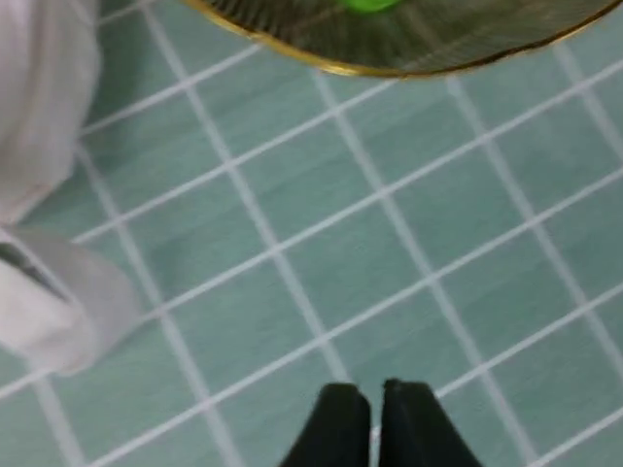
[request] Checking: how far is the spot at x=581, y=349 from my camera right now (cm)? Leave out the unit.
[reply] 32.3
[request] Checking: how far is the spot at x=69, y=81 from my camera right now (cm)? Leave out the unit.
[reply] 28.3
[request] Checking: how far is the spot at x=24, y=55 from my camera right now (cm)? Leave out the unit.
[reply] 25.9
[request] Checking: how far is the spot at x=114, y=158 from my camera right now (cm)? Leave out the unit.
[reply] 33.3
